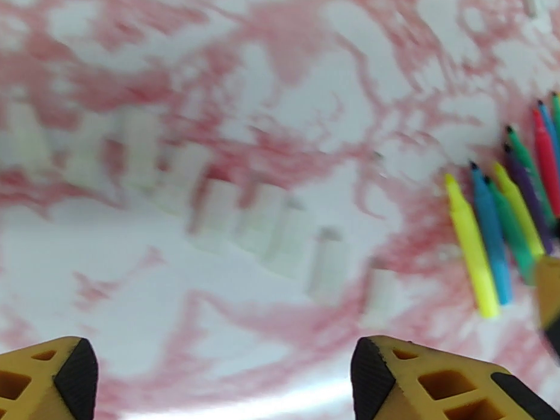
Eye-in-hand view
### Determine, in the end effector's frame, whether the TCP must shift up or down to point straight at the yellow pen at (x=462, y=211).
Down

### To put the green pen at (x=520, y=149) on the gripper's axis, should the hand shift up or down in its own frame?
Down

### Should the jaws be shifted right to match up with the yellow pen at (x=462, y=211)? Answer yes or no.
Yes

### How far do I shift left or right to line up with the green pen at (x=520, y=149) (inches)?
Right by 10.1 inches

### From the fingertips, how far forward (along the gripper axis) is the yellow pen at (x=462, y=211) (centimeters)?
12.9 centimeters

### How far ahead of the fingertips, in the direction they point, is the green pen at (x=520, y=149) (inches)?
6.6 inches

